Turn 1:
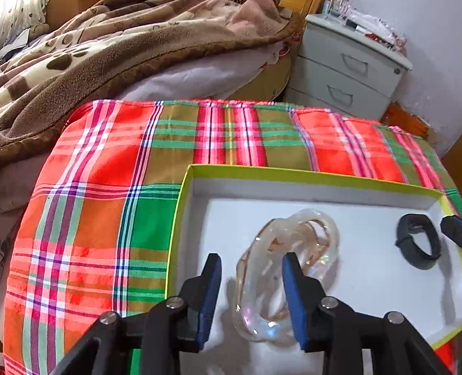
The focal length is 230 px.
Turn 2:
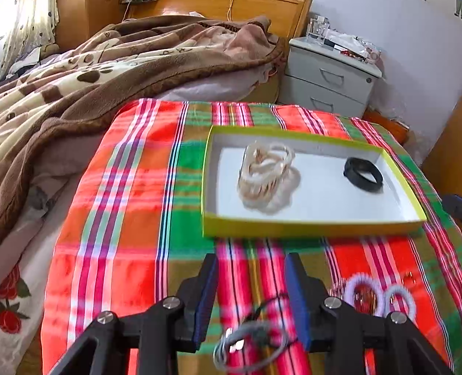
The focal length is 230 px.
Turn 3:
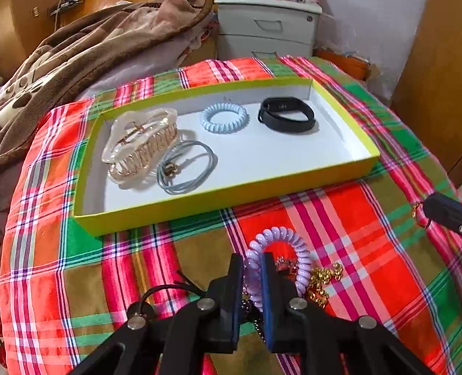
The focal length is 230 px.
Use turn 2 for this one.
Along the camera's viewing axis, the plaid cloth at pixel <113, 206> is 0.224 m out.
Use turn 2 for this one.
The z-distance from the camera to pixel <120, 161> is 0.270 m.
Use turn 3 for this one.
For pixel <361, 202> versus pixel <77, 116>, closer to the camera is pixel <361, 202>.
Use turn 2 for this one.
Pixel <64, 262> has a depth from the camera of 0.168 m.
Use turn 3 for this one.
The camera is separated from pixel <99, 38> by 0.704 m.
